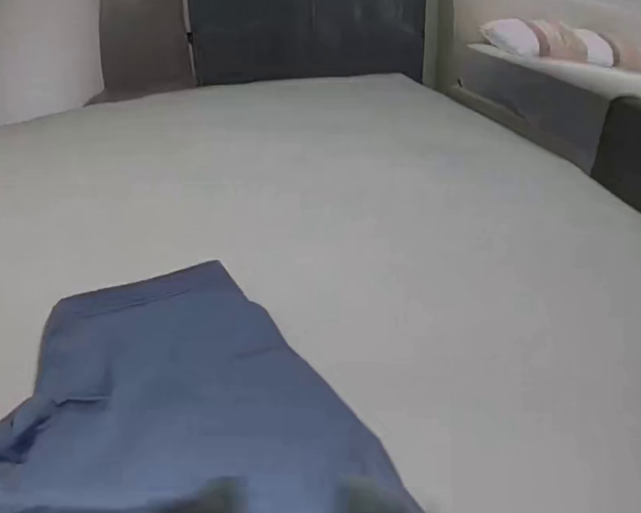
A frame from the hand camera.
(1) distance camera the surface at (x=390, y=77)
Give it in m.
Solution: The depth is 1.181 meters.
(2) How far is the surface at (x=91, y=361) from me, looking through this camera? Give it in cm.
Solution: About 26.6 centimeters from the camera.
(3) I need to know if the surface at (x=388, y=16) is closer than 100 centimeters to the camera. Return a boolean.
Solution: False
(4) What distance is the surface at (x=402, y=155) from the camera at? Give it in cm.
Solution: Estimated at 62.2 centimeters.
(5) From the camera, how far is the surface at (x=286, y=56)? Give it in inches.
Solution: 100.3 inches, roughly.
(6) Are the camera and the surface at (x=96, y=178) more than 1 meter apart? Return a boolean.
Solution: False
